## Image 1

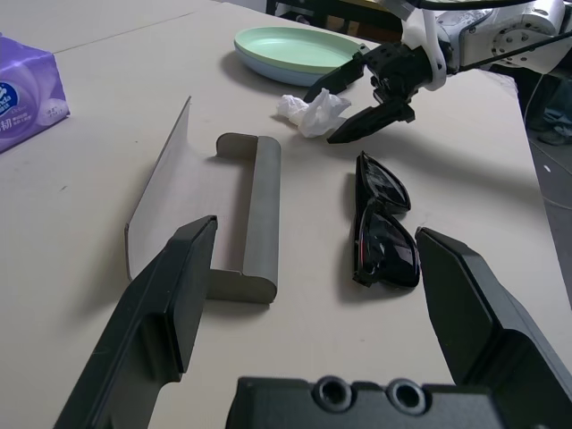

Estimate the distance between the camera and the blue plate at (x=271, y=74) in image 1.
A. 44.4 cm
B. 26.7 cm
A
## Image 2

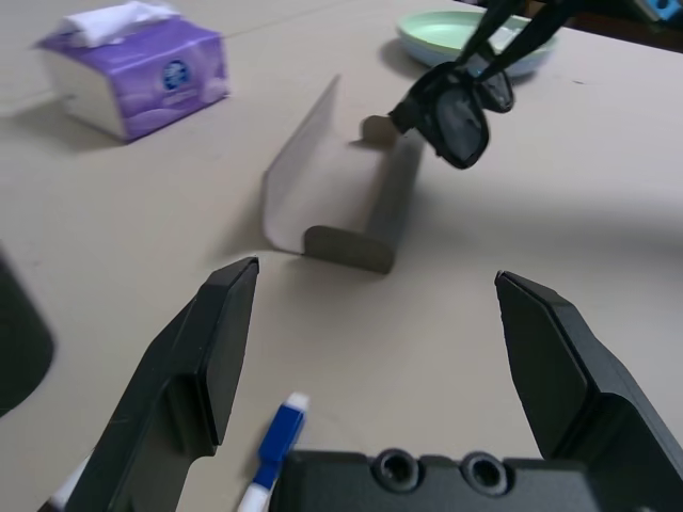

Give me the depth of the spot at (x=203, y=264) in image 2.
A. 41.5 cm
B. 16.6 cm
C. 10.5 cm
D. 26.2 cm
D
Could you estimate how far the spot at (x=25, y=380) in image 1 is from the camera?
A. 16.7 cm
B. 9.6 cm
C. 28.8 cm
A
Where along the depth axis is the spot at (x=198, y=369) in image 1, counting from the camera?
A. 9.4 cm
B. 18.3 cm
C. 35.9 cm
B
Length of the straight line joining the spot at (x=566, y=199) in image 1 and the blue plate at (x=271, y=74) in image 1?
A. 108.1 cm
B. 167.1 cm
B
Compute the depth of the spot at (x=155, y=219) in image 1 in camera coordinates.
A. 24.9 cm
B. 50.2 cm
A
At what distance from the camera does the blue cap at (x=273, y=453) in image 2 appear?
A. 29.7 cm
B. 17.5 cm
B
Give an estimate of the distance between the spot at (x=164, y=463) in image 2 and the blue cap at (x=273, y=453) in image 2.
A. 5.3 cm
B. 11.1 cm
B
